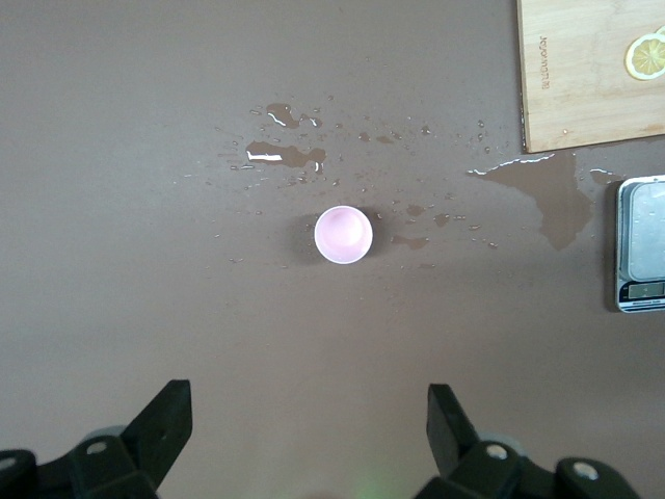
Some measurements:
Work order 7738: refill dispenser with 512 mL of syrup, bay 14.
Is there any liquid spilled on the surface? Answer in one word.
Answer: Yes
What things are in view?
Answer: A small pink cup, a wooden board with lemon slices, a digital scale, water spills and two black gripper fingers are in view.
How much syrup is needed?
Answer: 512 mL
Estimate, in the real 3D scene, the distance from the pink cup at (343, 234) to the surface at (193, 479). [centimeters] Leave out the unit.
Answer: 50.3
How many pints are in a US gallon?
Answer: 8 pints
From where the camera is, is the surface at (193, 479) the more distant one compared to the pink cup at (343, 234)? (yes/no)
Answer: Yes.
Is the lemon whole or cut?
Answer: The lemon is cut into slices.
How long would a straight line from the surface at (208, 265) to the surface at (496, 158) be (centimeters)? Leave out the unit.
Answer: 46.4
